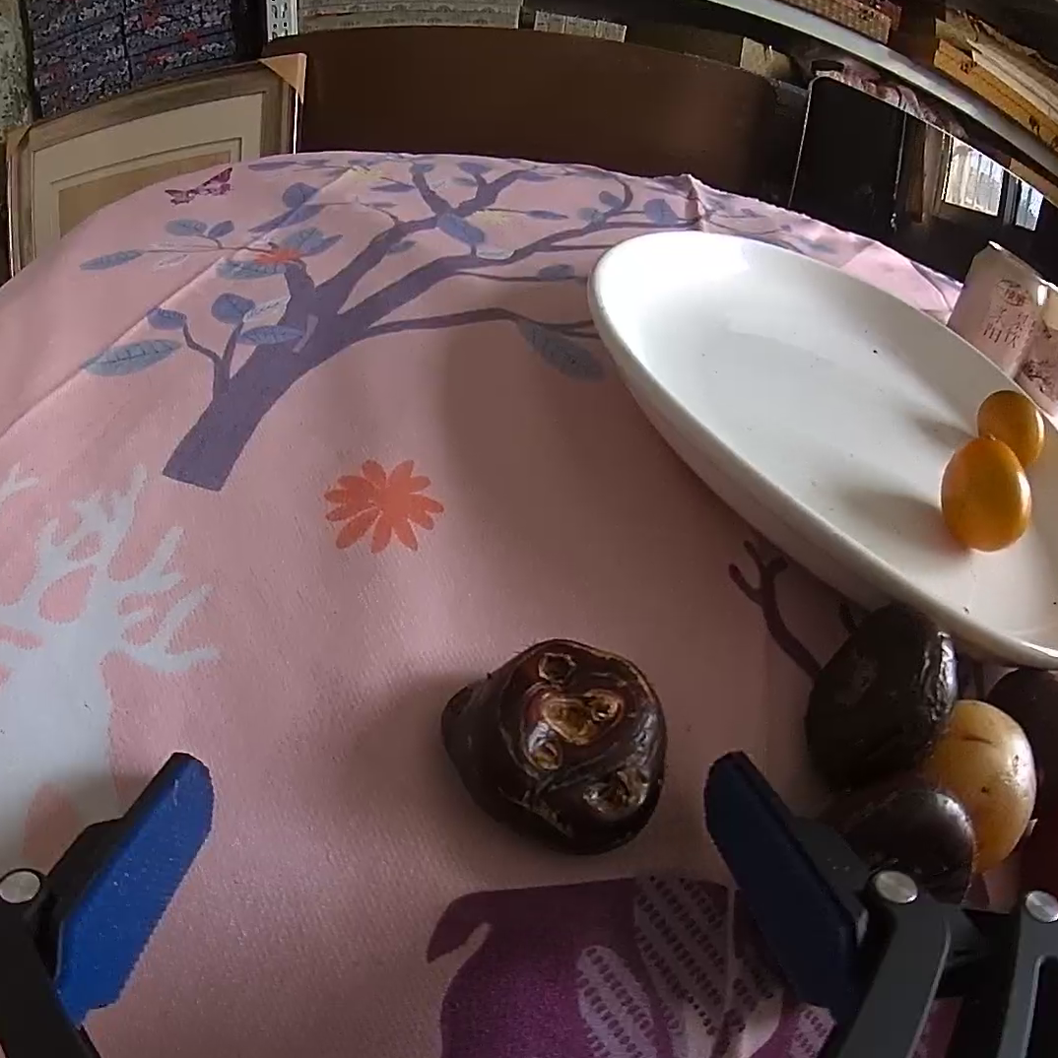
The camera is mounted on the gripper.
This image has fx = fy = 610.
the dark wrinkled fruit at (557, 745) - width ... 4.0 centimetres
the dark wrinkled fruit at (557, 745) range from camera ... 10.4 centimetres
